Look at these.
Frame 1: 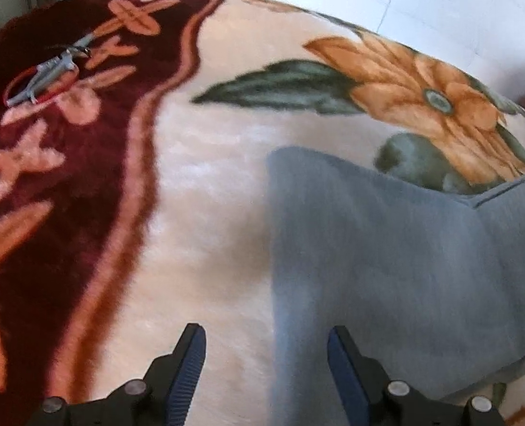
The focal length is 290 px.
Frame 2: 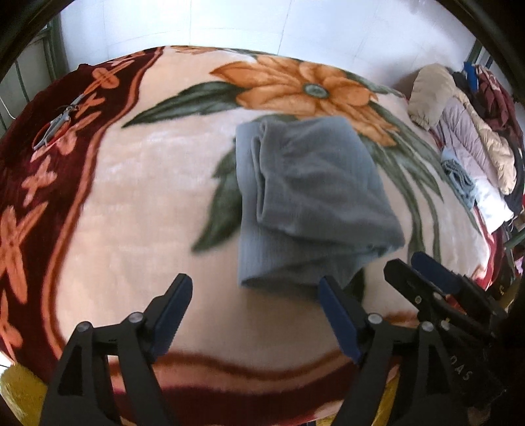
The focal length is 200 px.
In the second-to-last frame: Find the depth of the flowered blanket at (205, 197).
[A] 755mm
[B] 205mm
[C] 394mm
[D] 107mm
[B] 205mm

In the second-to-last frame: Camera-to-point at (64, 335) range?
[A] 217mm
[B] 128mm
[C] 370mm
[B] 128mm

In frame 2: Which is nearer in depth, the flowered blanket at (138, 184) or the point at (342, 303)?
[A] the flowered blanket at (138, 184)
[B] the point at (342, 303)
[B] the point at (342, 303)

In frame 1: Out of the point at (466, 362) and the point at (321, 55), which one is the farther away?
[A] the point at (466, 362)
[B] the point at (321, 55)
[B] the point at (321, 55)

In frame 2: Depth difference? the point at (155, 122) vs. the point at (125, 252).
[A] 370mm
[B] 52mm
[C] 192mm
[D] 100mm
[D] 100mm

